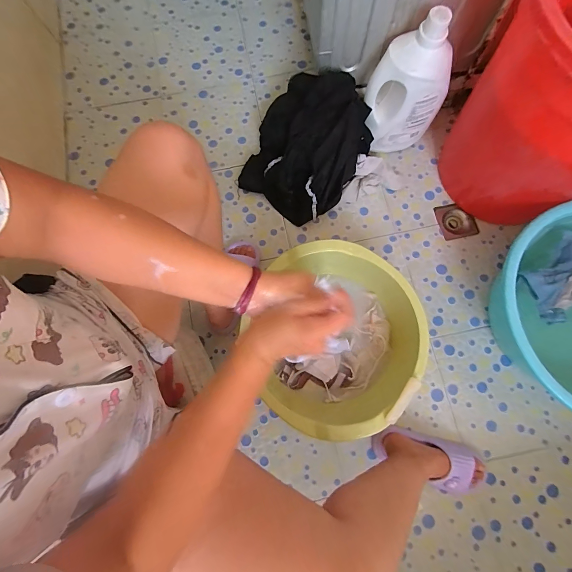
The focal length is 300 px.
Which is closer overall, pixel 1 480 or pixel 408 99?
pixel 1 480

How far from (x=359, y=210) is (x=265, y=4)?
0.819 m

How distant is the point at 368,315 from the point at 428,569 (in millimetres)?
562

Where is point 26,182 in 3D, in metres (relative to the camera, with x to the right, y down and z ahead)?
(-0.225, -0.090, 0.263)

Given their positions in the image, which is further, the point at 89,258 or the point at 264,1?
the point at 264,1

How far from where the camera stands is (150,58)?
39.01 inches

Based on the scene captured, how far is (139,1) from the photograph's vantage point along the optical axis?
1044mm

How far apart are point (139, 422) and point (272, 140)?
726mm

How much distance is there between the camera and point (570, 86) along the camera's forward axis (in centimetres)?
41.0

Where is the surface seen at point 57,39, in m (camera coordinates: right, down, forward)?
(-0.776, -0.841, 1.017)

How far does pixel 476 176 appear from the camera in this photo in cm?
71.5

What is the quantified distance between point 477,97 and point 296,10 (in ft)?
2.411

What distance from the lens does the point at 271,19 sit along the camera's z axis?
995 millimetres

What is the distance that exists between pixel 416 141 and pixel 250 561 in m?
0.995

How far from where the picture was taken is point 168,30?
101.5 centimetres

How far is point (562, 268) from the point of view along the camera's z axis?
24.66 inches

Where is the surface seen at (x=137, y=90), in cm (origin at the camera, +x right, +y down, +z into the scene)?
(-47.8, -63.2, 96.4)

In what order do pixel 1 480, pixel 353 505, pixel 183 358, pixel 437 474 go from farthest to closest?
pixel 437 474
pixel 183 358
pixel 353 505
pixel 1 480

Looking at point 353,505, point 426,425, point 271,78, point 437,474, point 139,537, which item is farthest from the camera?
point 271,78

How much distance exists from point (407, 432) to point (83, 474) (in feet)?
2.181

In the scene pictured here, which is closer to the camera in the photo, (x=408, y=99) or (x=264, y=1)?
(x=408, y=99)

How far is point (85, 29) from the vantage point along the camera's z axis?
3.370 ft

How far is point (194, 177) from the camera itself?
0.487 m
